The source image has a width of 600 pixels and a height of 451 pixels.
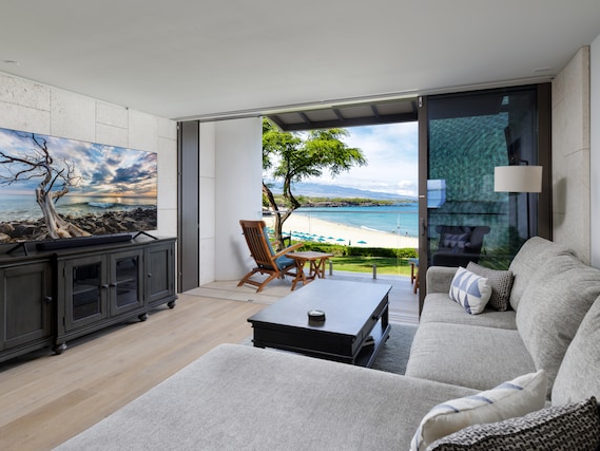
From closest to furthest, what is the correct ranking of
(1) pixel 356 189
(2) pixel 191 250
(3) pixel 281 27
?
(3) pixel 281 27
(2) pixel 191 250
(1) pixel 356 189

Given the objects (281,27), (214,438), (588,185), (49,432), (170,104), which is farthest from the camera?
(170,104)

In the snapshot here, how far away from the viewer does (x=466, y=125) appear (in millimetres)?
3799

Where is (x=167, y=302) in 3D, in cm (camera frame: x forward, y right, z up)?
(426, -150, -87)

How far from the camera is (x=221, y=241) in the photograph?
585cm

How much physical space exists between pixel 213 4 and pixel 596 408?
234 centimetres

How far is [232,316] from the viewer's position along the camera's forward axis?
4061 millimetres

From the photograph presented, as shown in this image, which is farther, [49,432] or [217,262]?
[217,262]

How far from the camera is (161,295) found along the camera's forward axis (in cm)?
417

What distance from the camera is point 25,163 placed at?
2.98 m

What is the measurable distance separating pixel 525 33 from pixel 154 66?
2675 mm

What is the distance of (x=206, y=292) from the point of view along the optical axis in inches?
202

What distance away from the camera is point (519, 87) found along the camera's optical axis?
12.0 ft

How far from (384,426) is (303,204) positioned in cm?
856

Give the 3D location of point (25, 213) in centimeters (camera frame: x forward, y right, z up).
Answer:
(301, -221, 9)

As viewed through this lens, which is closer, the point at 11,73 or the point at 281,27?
the point at 281,27

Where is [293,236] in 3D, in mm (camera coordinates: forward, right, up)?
(8727, -151, -240)

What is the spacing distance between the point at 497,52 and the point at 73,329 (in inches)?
156

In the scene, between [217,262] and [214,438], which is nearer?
[214,438]

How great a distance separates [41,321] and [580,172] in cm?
425

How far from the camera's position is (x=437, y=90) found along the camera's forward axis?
3.76 metres

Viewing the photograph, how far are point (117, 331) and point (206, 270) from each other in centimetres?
211

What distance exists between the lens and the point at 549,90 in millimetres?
3561
